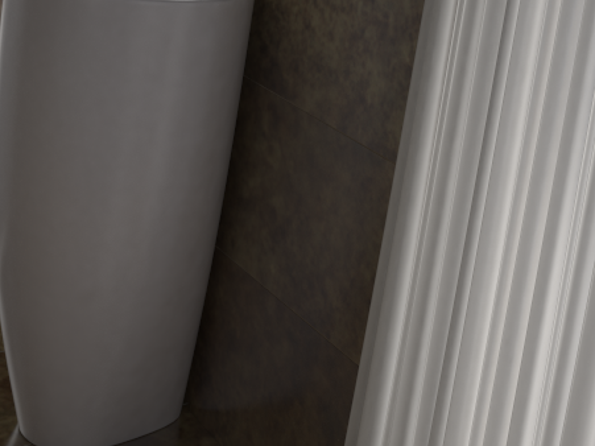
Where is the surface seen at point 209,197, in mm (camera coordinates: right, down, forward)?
(-163, -50, 2222)

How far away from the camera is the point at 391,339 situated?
191 centimetres

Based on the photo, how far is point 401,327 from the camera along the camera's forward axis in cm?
192

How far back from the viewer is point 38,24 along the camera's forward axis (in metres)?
2.00

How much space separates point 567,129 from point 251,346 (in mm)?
981

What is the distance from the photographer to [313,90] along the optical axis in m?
2.09

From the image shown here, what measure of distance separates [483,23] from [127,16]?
65 centimetres

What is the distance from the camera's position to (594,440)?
1618mm

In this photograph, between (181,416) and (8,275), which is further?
(181,416)

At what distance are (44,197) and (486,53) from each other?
2.84ft

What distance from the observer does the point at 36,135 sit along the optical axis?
6.79 feet

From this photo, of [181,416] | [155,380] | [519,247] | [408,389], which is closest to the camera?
[519,247]

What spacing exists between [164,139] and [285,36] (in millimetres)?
293

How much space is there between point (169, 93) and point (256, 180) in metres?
0.32

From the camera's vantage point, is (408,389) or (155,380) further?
(155,380)

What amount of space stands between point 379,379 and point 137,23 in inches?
27.4

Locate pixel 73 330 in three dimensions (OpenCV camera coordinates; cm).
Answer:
(-39, 18, 223)

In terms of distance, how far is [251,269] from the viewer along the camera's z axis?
2.32 m

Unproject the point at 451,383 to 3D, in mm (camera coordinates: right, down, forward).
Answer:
(230, 228, 1809)

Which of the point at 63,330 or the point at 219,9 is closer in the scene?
the point at 219,9

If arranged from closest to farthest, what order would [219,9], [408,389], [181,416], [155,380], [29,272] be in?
1. [408,389]
2. [219,9]
3. [29,272]
4. [155,380]
5. [181,416]

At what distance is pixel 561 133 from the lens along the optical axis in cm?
158

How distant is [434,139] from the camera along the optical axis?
1.78 metres
